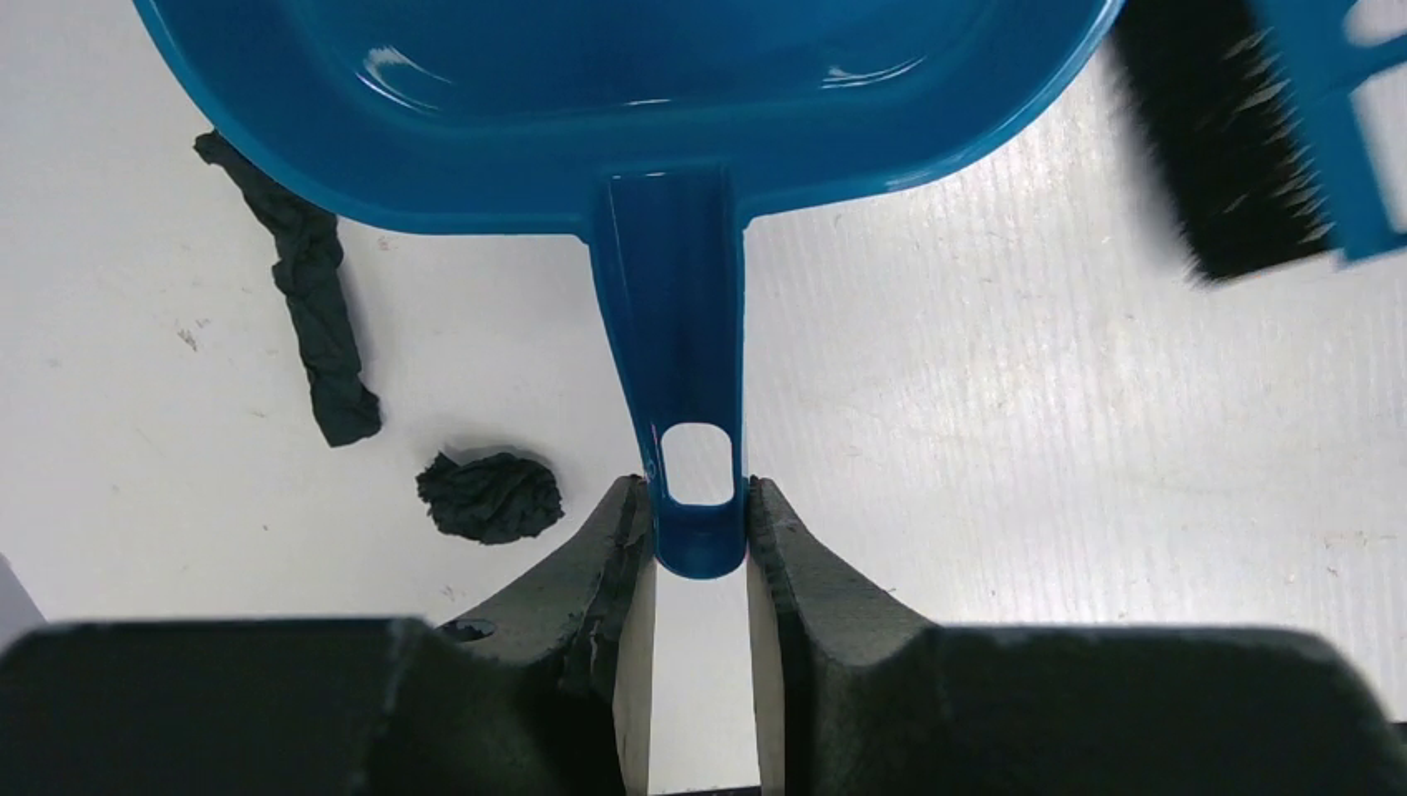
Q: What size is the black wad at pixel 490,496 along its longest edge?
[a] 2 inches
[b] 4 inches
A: [a] 2 inches
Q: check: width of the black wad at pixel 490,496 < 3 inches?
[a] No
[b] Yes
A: [b] Yes
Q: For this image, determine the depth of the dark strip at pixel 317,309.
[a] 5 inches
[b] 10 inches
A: [b] 10 inches
